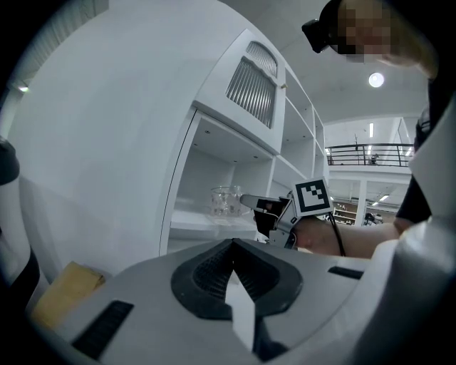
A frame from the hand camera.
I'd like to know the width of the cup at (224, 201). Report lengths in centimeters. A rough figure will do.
Around 8 centimeters across.
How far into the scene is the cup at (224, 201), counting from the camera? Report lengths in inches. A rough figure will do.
About 11 inches from the camera.
